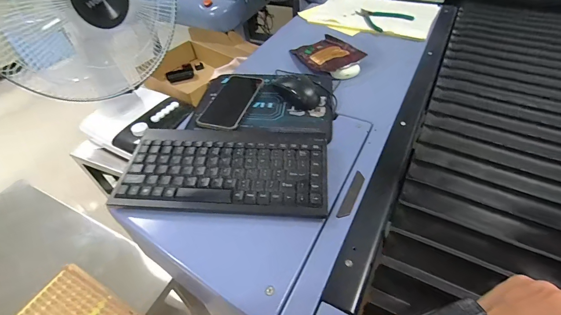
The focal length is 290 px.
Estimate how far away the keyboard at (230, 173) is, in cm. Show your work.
Edges: (126, 168), (327, 178)
True span across the line of sight: about 29.2 cm
Apparent span = sqrt((327 - 126)^2 + (178 - 168)^2) = 201 px
Distance = focal length * true span / apparent span = 290 * 29.2 / 201 = 42.1 cm
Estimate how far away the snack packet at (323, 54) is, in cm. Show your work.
Edges: (289, 50), (367, 55)
True span across the line of sight: about 18.4 cm
Apparent span = sqrt((367 - 289)^2 + (55 - 50)^2) = 78 px
Distance = focal length * true span / apparent span = 290 * 18.4 / 78 = 68.4 cm
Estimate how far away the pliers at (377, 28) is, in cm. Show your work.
Edges: (355, 13), (414, 20)
True span across the line of sight: about 16.0 cm
Apparent span = sqrt((414 - 355)^2 + (20 - 13)^2) = 59 px
Distance = focal length * true span / apparent span = 290 * 16.0 / 59 = 78.6 cm
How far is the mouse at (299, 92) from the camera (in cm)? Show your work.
Edges: (278, 77), (314, 108)
True span across the line of sight: about 9.3 cm
Apparent span = sqrt((314 - 278)^2 + (108 - 77)^2) = 48 px
Distance = focal length * true span / apparent span = 290 * 9.3 / 48 = 56.2 cm
